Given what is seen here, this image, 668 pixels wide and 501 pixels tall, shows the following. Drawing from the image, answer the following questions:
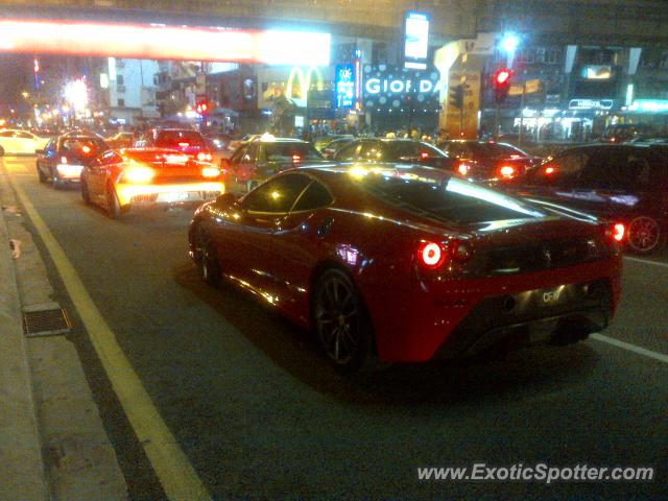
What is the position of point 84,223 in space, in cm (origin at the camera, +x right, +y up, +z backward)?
(-451, 48, -1184)

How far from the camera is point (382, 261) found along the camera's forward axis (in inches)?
164

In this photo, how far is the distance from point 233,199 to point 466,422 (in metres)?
3.65

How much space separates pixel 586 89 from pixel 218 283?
4624 cm

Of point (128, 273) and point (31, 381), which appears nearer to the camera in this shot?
point (31, 381)

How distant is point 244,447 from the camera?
3.70 meters

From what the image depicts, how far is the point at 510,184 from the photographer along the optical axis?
10.1 metres

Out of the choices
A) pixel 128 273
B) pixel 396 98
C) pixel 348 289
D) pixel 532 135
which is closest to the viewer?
pixel 348 289

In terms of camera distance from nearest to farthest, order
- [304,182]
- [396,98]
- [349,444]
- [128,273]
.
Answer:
1. [349,444]
2. [304,182]
3. [128,273]
4. [396,98]

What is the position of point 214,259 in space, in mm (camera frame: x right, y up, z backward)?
(-1250, -93, -6863)

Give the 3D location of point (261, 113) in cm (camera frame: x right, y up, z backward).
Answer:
(-589, 1115, -5331)

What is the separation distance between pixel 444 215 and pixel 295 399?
1584 mm

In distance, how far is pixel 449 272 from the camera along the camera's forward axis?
396 cm

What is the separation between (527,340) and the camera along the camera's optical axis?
4.16 meters

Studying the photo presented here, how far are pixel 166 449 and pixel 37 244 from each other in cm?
714

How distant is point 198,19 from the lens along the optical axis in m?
23.7

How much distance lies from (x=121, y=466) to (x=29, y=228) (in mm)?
9069

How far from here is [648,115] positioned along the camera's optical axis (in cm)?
3709

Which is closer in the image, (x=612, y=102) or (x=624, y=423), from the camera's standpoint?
(x=624, y=423)

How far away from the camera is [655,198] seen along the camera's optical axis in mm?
8734

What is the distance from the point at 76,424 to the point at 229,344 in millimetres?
1614

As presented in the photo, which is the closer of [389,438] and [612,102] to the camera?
[389,438]

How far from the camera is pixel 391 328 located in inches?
163
